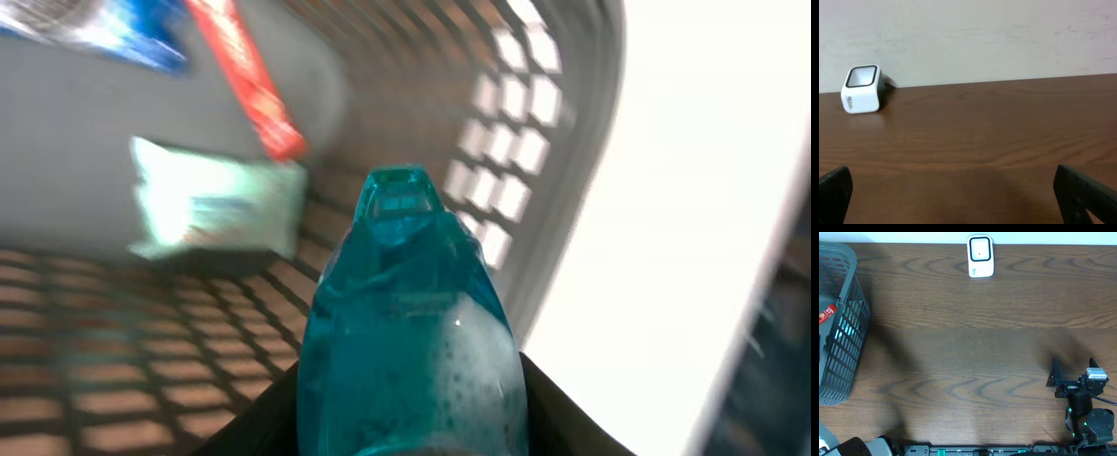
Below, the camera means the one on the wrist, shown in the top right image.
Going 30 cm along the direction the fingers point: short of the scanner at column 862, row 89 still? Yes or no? yes
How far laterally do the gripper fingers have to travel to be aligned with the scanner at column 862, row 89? 21.2 cm left
